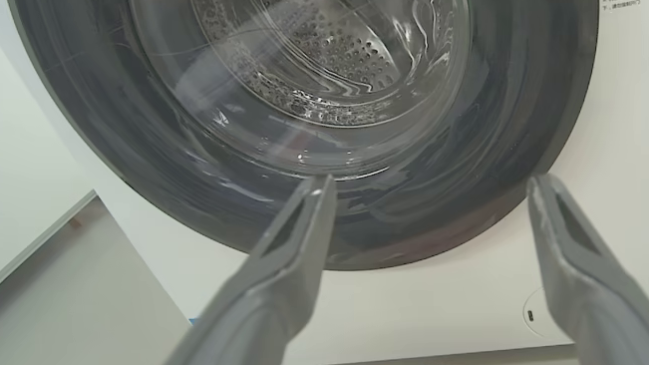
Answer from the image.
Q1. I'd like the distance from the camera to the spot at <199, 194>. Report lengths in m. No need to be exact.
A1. roughly 0.55 m

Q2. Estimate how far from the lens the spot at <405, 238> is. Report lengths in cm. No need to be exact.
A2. roughly 49 cm

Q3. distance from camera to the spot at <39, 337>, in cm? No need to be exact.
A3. roughly 122 cm

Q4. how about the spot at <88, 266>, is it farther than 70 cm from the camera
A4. yep

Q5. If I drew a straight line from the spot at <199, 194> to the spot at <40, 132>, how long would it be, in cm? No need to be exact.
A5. roughly 102 cm

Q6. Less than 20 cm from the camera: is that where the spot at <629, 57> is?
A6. nope

